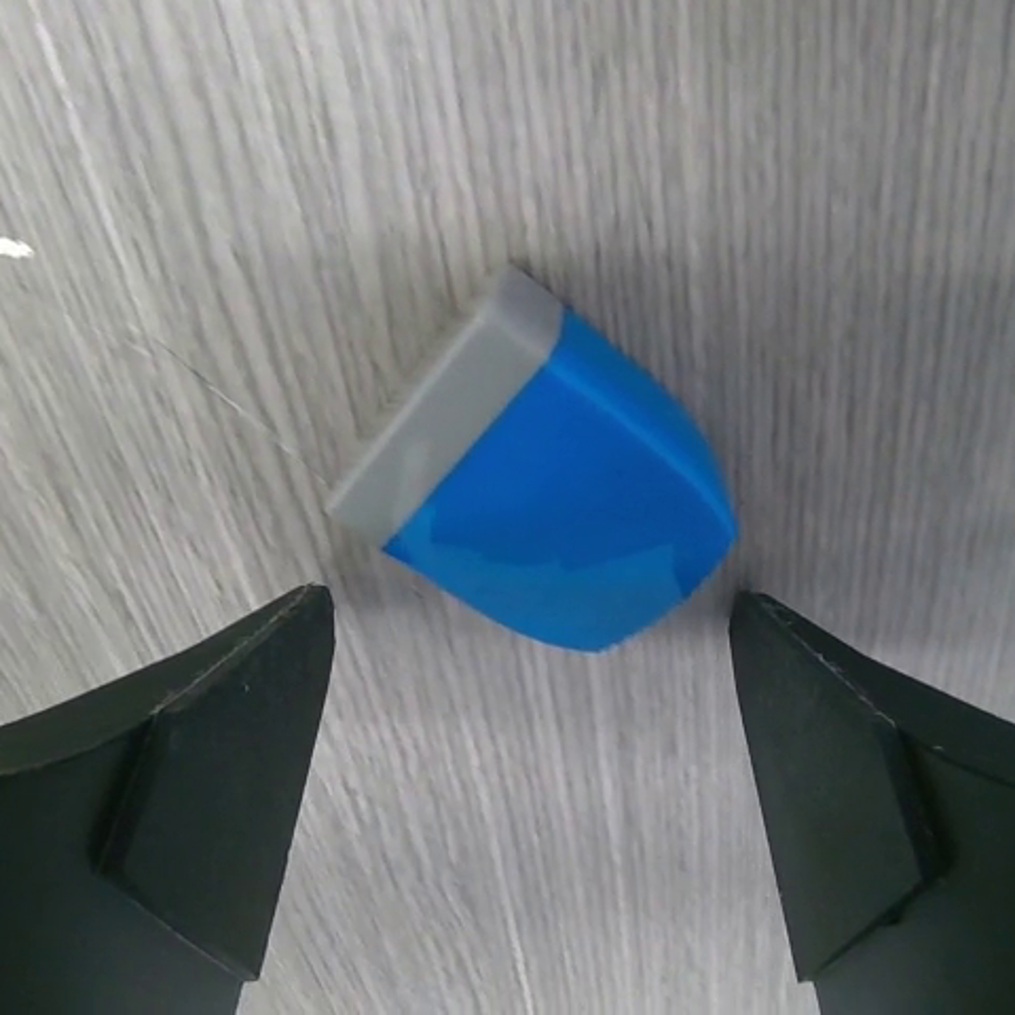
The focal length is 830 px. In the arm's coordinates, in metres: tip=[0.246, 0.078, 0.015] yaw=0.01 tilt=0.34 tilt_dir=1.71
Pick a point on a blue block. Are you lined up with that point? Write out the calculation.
Blue block: pixel (574, 519)
Going straight down, the gripper lands at: (526, 606)
Error right in the picture ≈ 0.007 m
Error up in the picture ≈ 0.028 m
Picture right, in the arm's axes = (cos(yaw), sin(yaw)) = (cos(0.01), sin(0.01)) = (1.000, 0.010)
Picture up, in the arm's axes = (-sin(yaw), cos(yaw)) = (-0.010, 1.000)
Move = error right * picture right + error up * picture up = 0.007 * (1.000, 0.010) + 0.028 * (-0.010, 1.000) = (0.007, 0.028) m
Target = tip + move = (0.246, 0.078) + (0.007, 0.028) = (0.253, 0.106) m
Length of the move = sqrt(0.007^2 + 0.028^2) = 0.029 m
Lined up (within 0.02 m)? 0.029 >= 0.02, so no
